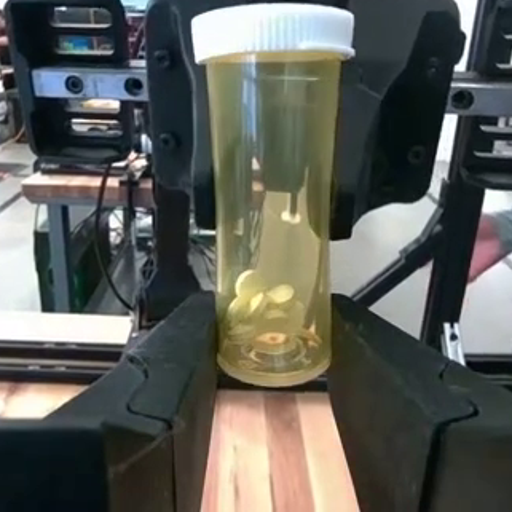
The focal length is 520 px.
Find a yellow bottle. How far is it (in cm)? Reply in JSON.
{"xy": [271, 48], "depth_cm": 9.1}
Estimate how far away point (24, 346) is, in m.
0.75
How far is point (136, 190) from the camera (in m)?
1.64
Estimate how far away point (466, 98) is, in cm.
15.2
